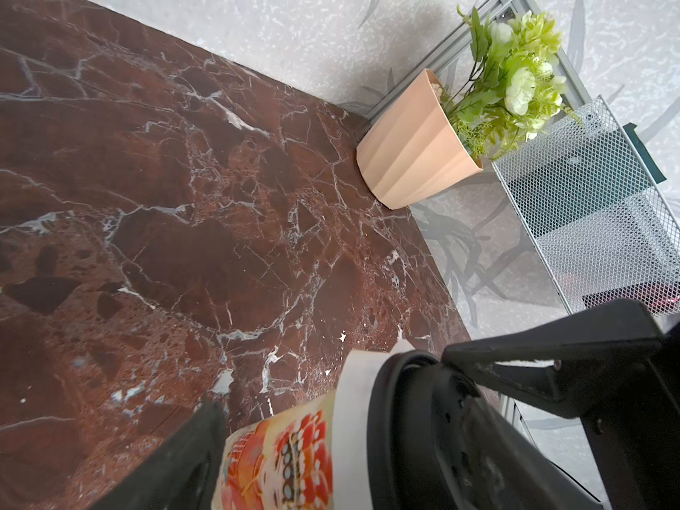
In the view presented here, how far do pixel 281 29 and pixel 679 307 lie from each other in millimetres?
747

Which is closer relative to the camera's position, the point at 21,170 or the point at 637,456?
the point at 637,456

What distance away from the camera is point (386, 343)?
1.390 ft

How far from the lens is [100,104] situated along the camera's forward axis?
0.832ft

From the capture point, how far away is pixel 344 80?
0.617 metres

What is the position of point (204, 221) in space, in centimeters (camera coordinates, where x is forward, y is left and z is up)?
(28.4, 13.3, 3.1)

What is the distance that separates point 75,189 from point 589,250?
716 millimetres

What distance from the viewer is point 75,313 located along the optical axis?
0.189m

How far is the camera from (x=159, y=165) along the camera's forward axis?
0.271 m

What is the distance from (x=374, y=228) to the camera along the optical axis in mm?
533

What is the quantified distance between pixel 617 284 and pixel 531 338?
558 mm

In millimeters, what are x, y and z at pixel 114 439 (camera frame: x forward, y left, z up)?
(180, 141, -108)

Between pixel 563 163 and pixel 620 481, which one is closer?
pixel 620 481

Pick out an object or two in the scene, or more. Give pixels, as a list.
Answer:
- black round lid (414, 423)

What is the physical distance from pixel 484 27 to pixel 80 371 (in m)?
0.604

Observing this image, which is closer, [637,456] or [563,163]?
[637,456]

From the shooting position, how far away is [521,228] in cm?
65.2

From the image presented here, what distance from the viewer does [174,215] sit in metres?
0.264
